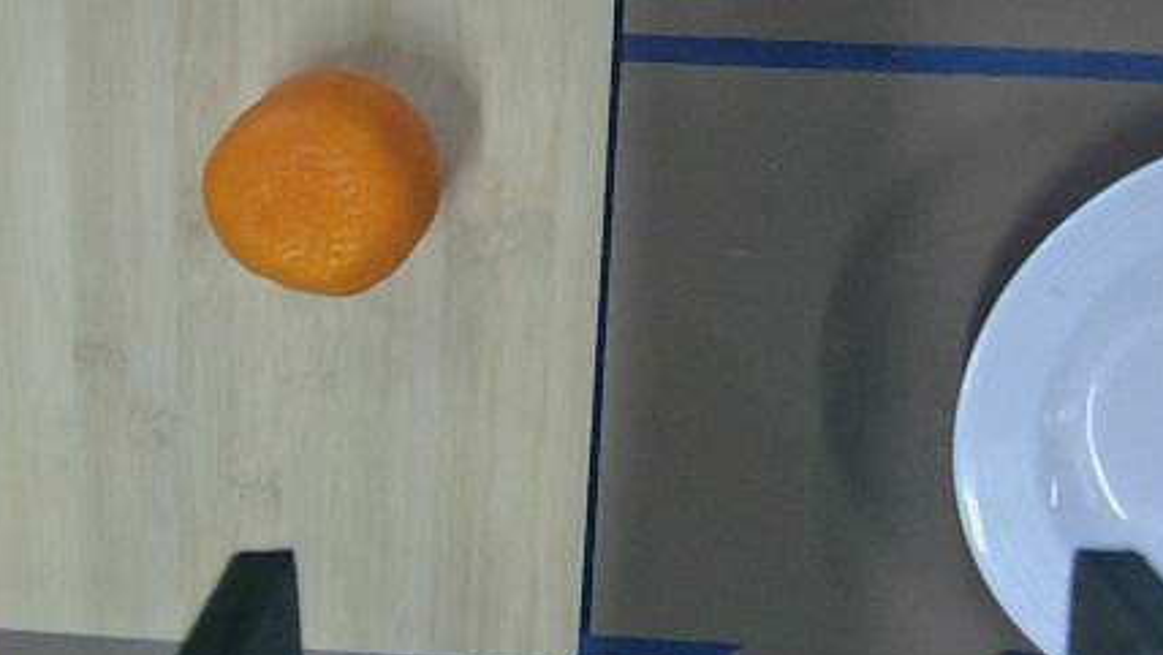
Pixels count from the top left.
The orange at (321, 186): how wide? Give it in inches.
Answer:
It's about 2.6 inches across.
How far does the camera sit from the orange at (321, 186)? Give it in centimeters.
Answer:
Approximately 38.1 centimeters.
